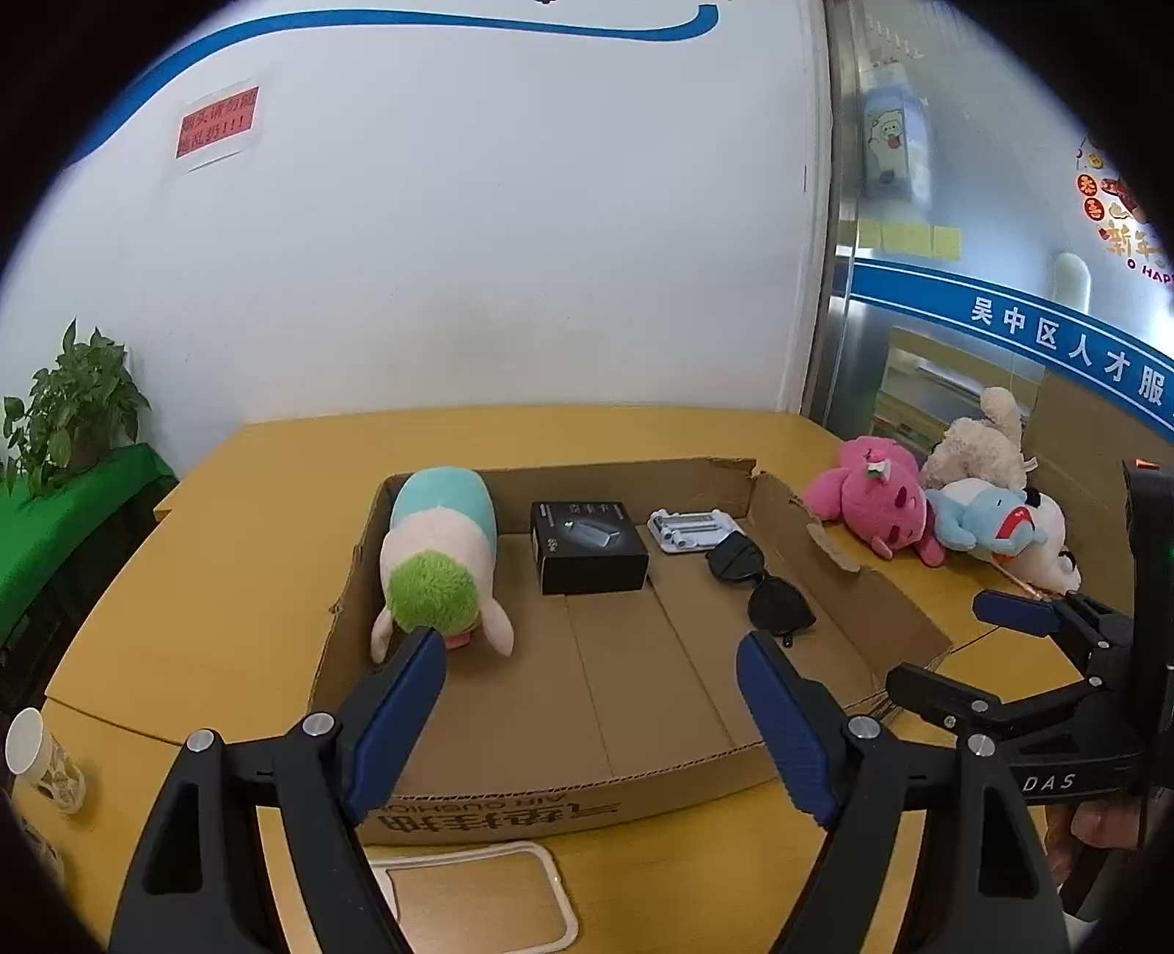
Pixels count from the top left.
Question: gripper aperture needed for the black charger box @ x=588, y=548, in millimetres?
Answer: 100

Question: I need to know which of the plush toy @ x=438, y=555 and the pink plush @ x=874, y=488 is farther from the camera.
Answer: pink plush

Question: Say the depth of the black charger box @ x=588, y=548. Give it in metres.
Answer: 0.402

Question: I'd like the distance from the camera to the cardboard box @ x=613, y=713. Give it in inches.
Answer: 11.8

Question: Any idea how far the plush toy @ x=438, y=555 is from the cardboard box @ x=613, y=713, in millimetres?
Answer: 165

